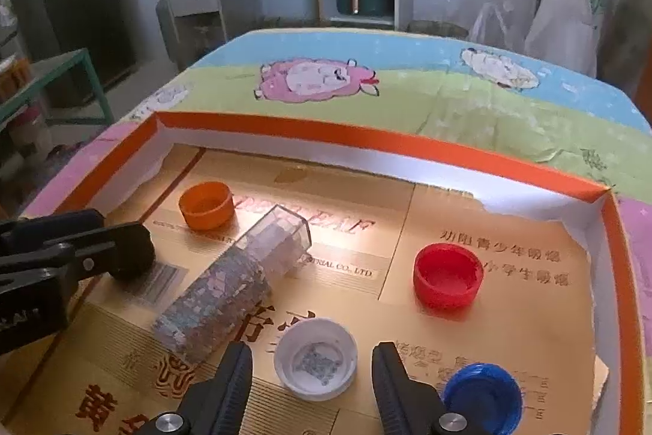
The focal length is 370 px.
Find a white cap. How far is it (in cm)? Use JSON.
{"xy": [316, 354], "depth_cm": 13.9}
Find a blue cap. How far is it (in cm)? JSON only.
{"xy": [483, 393], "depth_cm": 11.8}
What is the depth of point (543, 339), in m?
0.13
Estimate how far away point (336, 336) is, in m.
0.14
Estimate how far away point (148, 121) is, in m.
0.23
